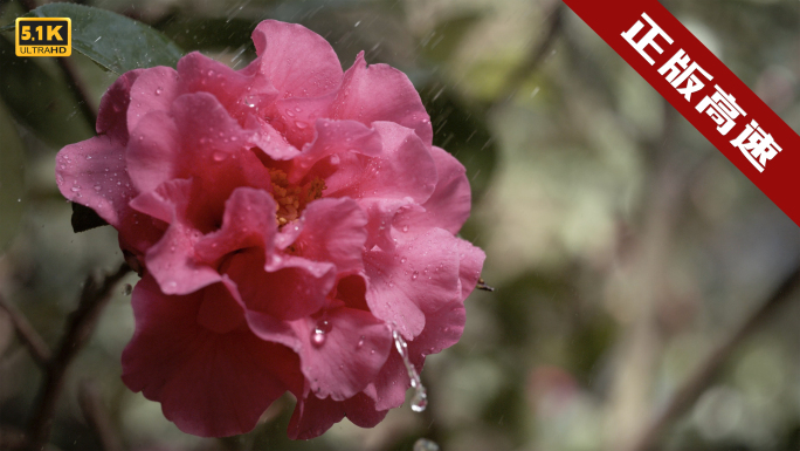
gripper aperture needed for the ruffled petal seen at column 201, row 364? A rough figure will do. 3 cm
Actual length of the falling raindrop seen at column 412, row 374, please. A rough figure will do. 2 cm
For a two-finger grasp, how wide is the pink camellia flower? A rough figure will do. 9 cm
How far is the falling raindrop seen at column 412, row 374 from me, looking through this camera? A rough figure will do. 20 cm
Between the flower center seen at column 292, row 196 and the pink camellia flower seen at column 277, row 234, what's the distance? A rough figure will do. 2 cm
